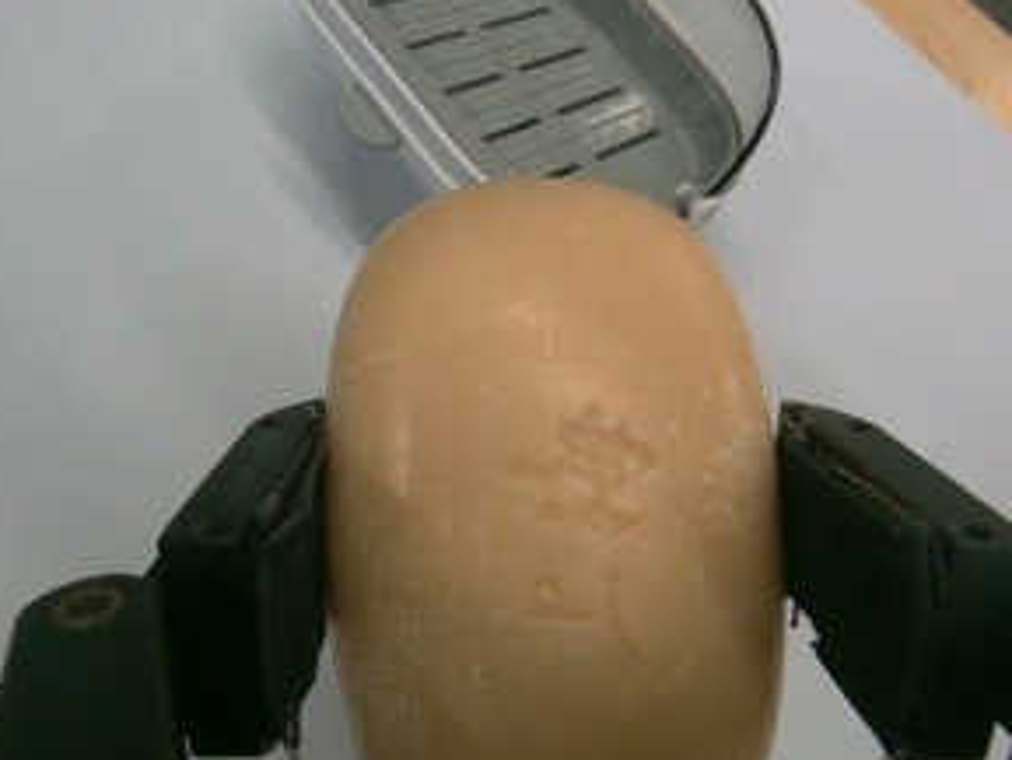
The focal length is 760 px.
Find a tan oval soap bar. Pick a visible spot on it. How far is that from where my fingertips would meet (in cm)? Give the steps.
Where the fingertips would meet: pixel (552, 457), depth ≈ 11.2 cm
Tan oval soap bar: pixel (558, 537), depth ≈ 7.7 cm
Forward = object depth − fingertip depth = 7.7 − 11.2 = -3.5 cm
Right of the fingertips ≈ -0.2 cm
Down from the fingertips ≈ 0.6 cm
Total distance = √(forward² + right² + down²) = √((-3.5)² + (-0.2)² + 0.6²) = 3.6 cm
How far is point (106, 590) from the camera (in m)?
0.068
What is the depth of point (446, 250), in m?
0.088
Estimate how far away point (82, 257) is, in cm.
20.7
